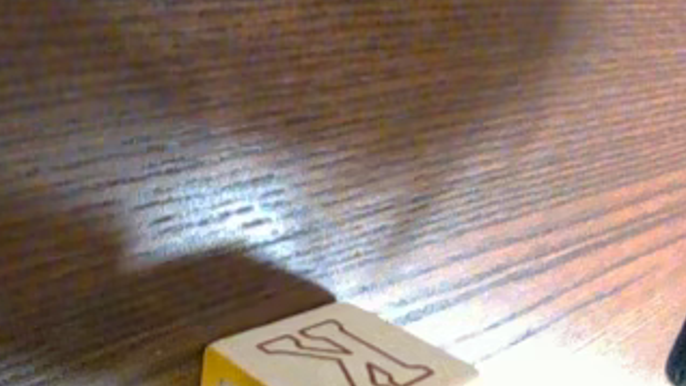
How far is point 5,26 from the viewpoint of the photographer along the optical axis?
0.07 meters

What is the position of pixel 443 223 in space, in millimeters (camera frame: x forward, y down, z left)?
(143, 6, -19)

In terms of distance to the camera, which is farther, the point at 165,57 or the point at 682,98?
the point at 682,98

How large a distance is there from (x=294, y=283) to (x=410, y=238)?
30mm

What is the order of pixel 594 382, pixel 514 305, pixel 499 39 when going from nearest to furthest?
pixel 499 39
pixel 514 305
pixel 594 382

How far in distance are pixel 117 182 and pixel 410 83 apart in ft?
0.19

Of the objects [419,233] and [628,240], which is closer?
[419,233]

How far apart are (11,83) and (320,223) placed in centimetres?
5.7

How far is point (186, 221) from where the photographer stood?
9.5 cm

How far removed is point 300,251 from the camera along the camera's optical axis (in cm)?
11.4

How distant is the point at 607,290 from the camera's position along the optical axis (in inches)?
8.79

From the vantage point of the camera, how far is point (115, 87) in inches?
3.18

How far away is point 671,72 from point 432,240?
0.10m

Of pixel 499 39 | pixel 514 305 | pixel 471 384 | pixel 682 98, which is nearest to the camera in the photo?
pixel 471 384

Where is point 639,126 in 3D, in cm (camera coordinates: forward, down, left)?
(20.1, -1.8, -7.8)

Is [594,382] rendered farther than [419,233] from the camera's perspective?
Yes

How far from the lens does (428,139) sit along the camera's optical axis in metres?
0.13

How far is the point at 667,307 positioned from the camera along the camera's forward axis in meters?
0.27

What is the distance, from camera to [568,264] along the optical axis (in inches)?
7.67

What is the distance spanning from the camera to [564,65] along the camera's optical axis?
159mm

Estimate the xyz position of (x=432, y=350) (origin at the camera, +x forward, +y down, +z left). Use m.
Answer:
(0.112, 0.025, -0.014)

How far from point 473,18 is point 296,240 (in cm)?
5.2
